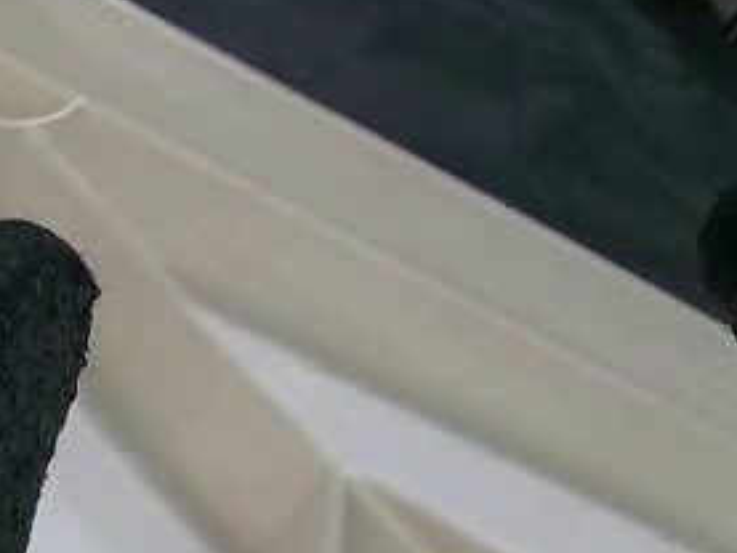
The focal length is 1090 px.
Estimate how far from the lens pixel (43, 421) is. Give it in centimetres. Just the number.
9.4

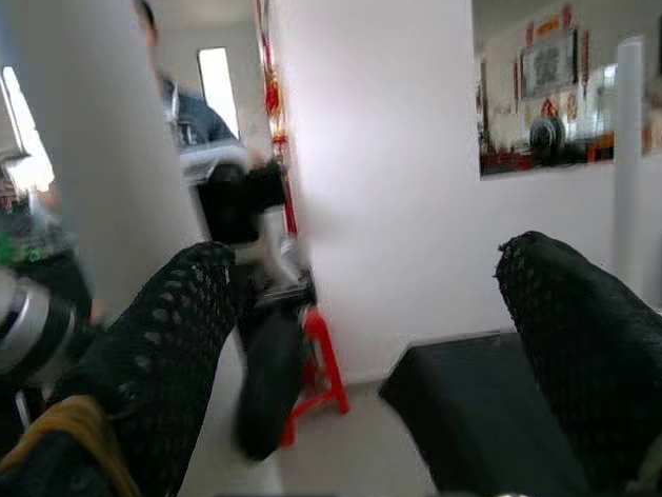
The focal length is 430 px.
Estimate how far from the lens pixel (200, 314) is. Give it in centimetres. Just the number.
8.0

